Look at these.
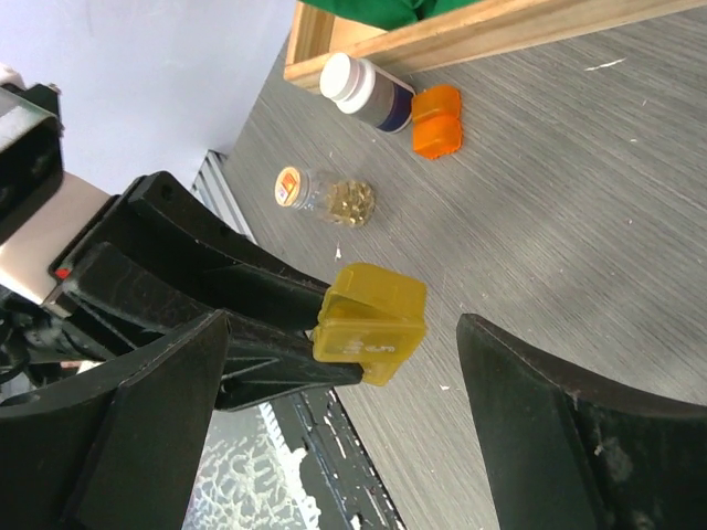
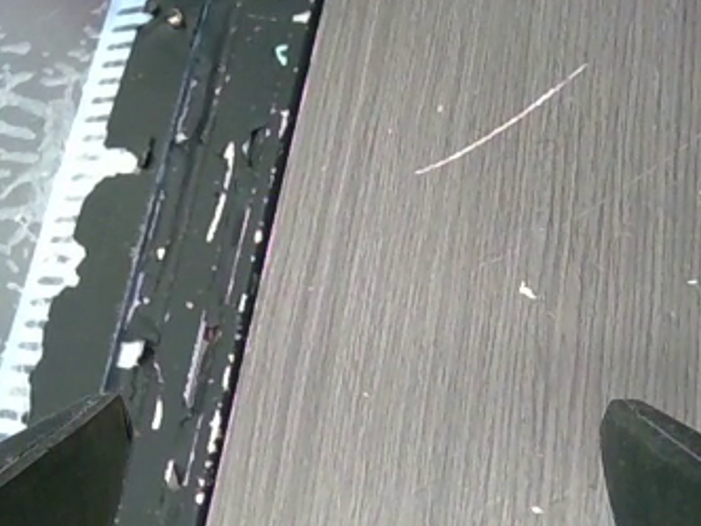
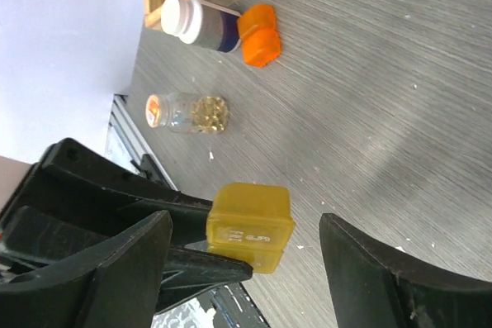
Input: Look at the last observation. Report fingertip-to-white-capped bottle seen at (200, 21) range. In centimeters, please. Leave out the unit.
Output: 28.1
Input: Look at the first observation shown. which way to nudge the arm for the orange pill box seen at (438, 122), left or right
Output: right
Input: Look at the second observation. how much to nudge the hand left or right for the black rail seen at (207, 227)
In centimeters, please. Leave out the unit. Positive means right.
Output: -7.2
